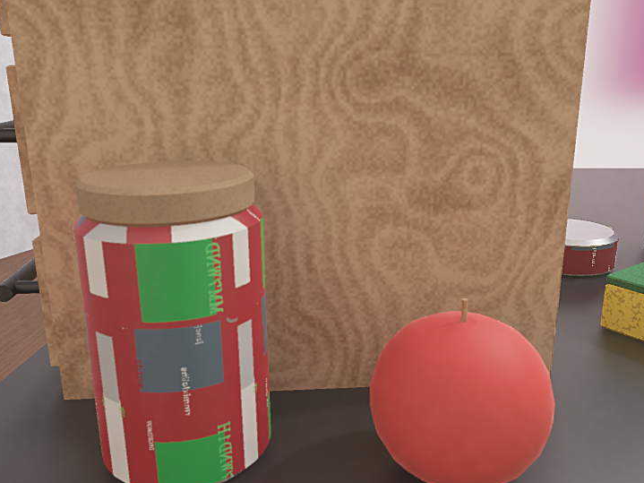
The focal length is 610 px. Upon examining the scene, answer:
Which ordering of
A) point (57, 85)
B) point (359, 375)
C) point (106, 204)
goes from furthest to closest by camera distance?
point (359, 375), point (57, 85), point (106, 204)

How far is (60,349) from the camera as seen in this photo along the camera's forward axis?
13.30 inches

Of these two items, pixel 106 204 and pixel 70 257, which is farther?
pixel 70 257

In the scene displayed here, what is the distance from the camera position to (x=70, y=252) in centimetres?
32.3

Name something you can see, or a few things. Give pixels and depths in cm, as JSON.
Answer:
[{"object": "jar", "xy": [175, 320], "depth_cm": 24.1}]

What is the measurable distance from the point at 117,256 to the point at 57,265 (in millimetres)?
110

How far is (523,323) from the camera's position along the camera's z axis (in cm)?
35.1

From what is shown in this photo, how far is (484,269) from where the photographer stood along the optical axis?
0.34 m

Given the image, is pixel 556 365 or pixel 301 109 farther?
pixel 556 365

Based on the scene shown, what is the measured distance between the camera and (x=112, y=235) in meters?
0.23

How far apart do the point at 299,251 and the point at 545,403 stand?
0.15 meters

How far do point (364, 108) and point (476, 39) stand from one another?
0.07 m

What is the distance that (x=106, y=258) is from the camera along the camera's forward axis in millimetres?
237

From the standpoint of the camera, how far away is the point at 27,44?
29.4 cm

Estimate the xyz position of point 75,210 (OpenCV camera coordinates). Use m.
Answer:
(-0.128, -0.016, 0.317)

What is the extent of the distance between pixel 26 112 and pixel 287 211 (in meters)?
0.14

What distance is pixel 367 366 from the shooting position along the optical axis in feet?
1.16

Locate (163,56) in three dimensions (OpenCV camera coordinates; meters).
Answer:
(-0.077, -0.090, 0.299)
